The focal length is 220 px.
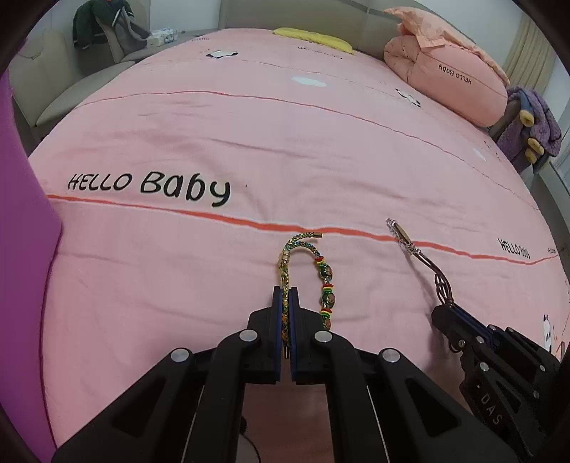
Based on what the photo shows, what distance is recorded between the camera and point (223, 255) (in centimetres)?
14.0

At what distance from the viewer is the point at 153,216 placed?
0.474 ft

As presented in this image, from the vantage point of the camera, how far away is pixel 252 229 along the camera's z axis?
6.09 inches

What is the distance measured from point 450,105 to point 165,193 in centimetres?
122.2

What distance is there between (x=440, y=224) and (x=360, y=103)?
29.1 centimetres

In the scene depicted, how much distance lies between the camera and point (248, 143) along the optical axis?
0.207 meters

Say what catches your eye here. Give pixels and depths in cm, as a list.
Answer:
- bed (249, 142): 20.8 cm

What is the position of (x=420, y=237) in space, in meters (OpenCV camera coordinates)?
(0.133, -0.001, 0.186)

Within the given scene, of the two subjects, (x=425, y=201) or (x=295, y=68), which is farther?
(x=295, y=68)

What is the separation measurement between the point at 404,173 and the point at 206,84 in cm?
34.3

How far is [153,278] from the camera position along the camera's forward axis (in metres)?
0.122

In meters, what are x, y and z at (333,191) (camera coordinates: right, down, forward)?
(0.044, -0.043, 0.193)

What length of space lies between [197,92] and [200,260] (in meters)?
0.292

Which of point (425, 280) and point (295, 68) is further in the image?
point (295, 68)

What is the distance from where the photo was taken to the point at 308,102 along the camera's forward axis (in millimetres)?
301

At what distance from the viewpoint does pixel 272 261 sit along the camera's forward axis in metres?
0.145

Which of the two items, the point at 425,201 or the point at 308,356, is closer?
the point at 308,356

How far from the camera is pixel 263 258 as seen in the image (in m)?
0.145
